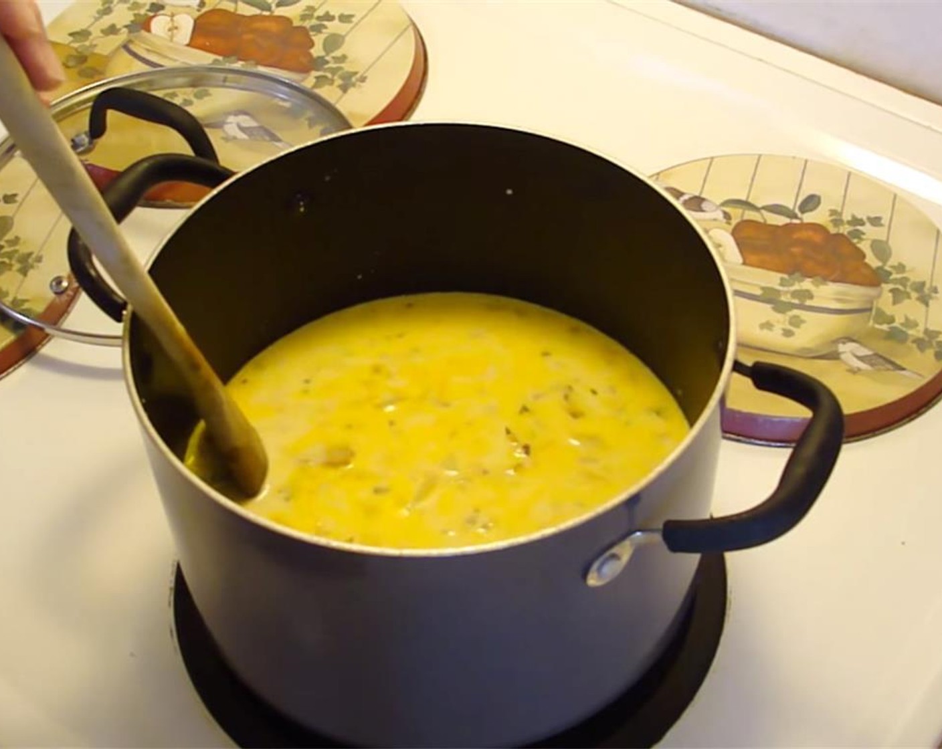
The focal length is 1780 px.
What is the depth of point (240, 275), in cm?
92.0
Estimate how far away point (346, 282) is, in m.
0.991
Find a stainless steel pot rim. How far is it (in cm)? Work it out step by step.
Position in the image: (461, 550)
Endpoints: (140, 417), (734, 323)
Apparent size = sqrt((734 - 140)^2 + (417 - 323)^2) = 601 px
True size: about 23.8 cm
Distance from the camera = focal length * true size / apparent size = 1780 * 23.8 / 601 = 70.5 cm
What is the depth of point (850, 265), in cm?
100.0
